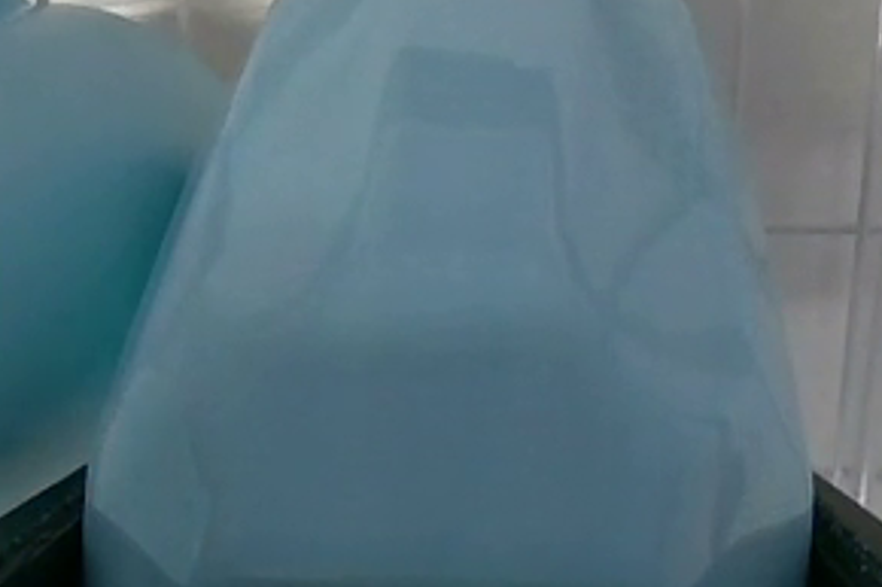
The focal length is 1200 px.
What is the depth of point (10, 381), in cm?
13.3
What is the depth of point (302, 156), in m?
0.120
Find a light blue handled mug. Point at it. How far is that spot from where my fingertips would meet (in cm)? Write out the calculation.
Where the fingertips would meet: at (462, 487), depth ~ 14.9 cm
Light blue handled mug: at (448, 527), depth ~ 9.6 cm
Forward = object depth - fingertip depth = 9.6 - 14.9 = -5.3 cm
Right of the fingertips ~ 0.1 cm
Down from the fingertips ~ -0.3 cm
Straight-line distance = sqrt(forward**2 + right**2 + down**2) = sqrt((-5.3)**2 + 0.1**2 + (-0.3)**2) = 5.3 cm
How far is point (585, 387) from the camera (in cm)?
10.1
